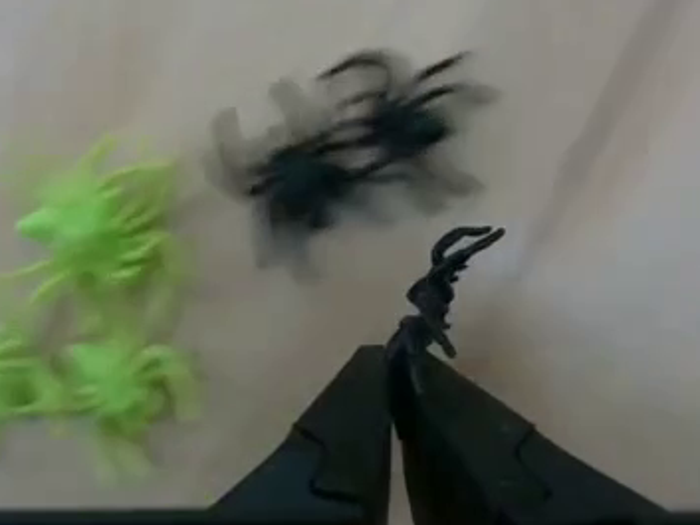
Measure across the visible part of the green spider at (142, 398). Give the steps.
Real span ≈ 2.0 cm
Edge pixels: (83, 415), (194, 384)
Apparent span = √((194 - 83)² + (415 - 384)²) = 115 px
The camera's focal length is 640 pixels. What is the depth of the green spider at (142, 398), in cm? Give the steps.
Distance = focal length · real span / apparent span = 640 · 2.0 / 115 = 11.1 cm
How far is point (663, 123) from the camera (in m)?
0.118
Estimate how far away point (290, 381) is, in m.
0.115
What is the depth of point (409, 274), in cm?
11.6
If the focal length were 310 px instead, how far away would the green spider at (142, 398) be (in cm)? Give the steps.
Distance = focal length · real span / apparent span = 310 · 2.0 / 115 = 5.4 cm
